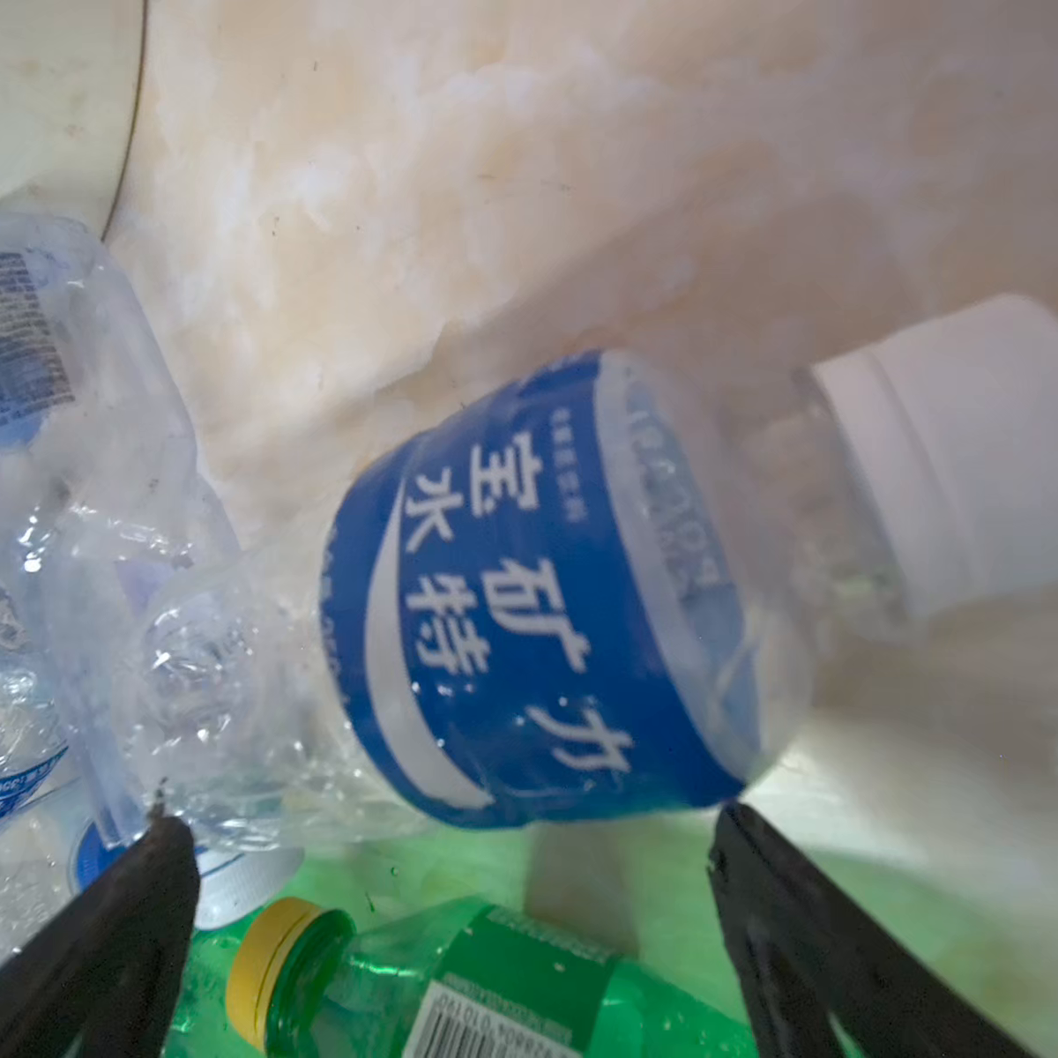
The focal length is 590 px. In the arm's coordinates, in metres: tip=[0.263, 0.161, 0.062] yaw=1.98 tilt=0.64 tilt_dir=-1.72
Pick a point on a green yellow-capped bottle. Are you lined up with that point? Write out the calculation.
Green yellow-capped bottle: at (457, 989)
Where the gripper would land if lowered vertically: (563, 705)
Offset right in the image ~ -0.007 m
Offset up in the image ~ -0.042 m
Image right, in the arm's axes = (cos(yaw), sin(yaw)) = (cos(1.98), sin(1.98)) = (-0.398, 0.917)
Image up, in the arm's axes = (-sin(yaw), cos(yaw)) = (-0.917, -0.398)
Move = offset right * image right + offset up * image up = -0.007 * (-0.398, 0.917) + (-0.042) * (-0.917, -0.398) = (0.041, 0.010) m
Goal = tip + move = (0.263, 0.161) + (0.041, 0.010) = (0.304, 0.171) m
Length of the move = sqrt(0.041**2 + 0.010**2) = 0.042 m
Lined up (within 0.02 m)? 0.042 >= 0.02, so no
